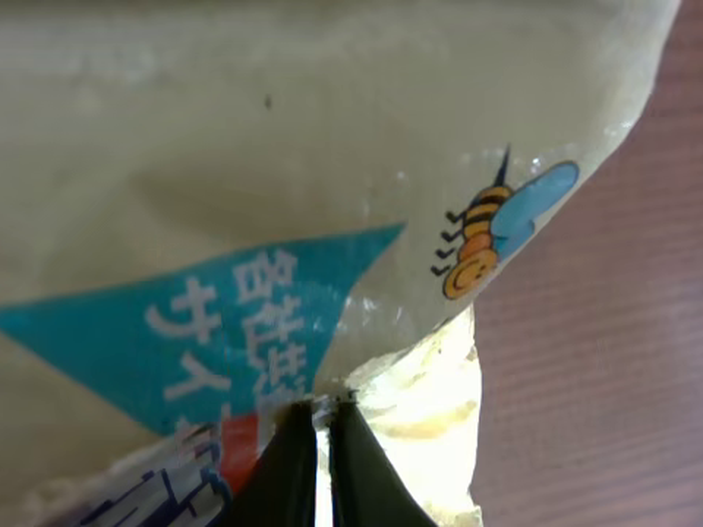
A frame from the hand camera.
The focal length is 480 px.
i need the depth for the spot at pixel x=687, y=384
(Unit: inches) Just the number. 5.8
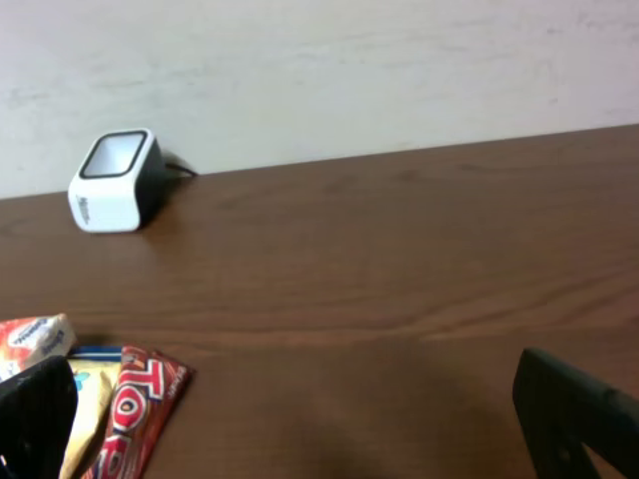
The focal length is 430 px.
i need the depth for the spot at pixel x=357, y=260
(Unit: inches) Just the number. 15.8
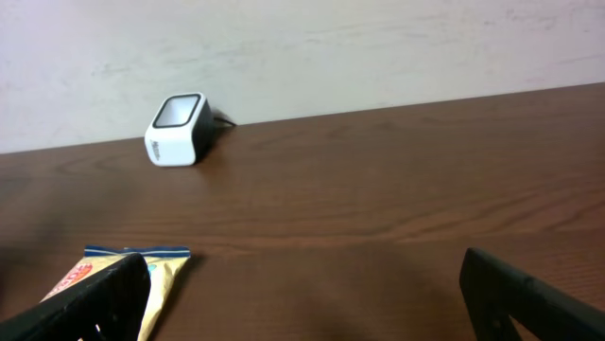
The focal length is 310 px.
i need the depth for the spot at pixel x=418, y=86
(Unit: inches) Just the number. 22.1
